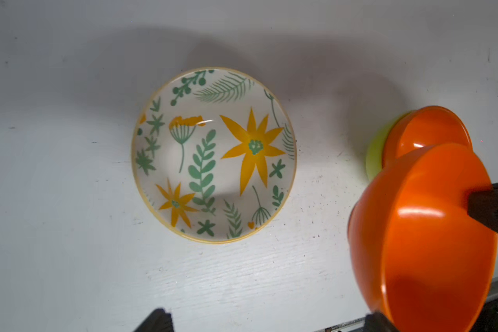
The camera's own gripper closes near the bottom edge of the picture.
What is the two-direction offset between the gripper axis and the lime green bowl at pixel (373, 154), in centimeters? The alignment correction needed for the lime green bowl at pixel (373, 154) in the gripper frame is 11.9 centimeters to the right and 3.3 centimeters down.
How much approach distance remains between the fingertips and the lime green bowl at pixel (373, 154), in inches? Along the tool axis, the lime green bowl at pixel (373, 154) sits beyond the tool tip by 8.6 inches.
